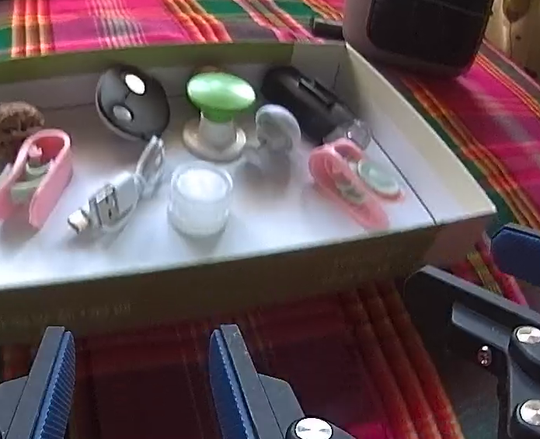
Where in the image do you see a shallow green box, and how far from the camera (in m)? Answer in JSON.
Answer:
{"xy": [162, 296], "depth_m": 0.147}

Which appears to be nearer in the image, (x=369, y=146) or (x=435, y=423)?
(x=435, y=423)

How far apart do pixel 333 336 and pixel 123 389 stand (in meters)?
0.081

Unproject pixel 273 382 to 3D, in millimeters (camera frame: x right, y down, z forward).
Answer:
(2, 34, 97)

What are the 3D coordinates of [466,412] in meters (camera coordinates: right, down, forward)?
(0.083, 0.074, 0.170)

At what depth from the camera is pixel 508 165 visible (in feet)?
0.983

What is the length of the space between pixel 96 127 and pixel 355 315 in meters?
0.157

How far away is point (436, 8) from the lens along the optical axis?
31.6 cm

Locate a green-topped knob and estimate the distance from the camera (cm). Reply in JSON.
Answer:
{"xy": [219, 113], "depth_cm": 21.6}

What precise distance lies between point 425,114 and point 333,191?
13.2 cm

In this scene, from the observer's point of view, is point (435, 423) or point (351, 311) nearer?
point (435, 423)

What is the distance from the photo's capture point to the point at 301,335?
0.582 ft

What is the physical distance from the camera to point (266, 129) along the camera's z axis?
233 mm

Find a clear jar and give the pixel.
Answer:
(200,199)

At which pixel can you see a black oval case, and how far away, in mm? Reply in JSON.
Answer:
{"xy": [131, 102], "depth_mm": 222}

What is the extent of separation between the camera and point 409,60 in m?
0.346

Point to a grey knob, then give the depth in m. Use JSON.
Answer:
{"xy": [276, 132], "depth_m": 0.232}

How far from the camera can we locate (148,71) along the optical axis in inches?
9.57

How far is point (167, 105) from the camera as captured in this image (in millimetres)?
237

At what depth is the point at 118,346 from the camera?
0.512 ft

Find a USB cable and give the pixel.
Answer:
(112, 201)

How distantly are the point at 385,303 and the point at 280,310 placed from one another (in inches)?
1.87

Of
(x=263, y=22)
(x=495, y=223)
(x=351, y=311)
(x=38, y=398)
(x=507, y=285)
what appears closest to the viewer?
(x=38, y=398)
